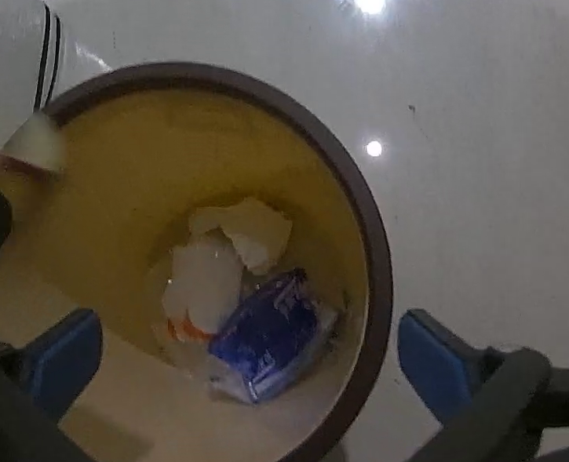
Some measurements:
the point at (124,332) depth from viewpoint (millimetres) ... 518
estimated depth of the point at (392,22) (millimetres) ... 576
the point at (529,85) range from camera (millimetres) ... 553
